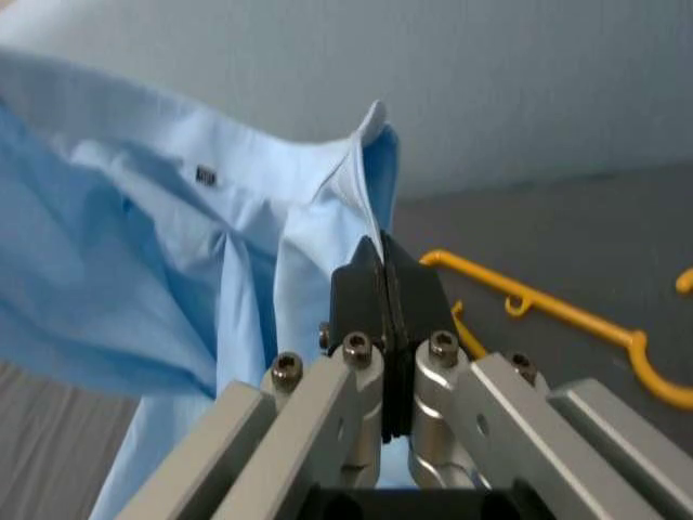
**Question:** Does the spot at pixel (x=414, y=271) sit beyond the 3 in mark from the camera? True or false?
**Answer:** true

**Question:** Find the depth of the spot at pixel (x=485, y=64). Use inches. A rough figure will do.
**Answer:** 17 in

**Question:** what depth is the spot at pixel (x=664, y=140) at
Use inches. A rough figure will do.
**Answer:** 16 in

**Question:** If I'm looking through this camera, how far away is the spot at pixel (x=362, y=280)? Use inches. A rough figure will do.
**Answer:** 5 in

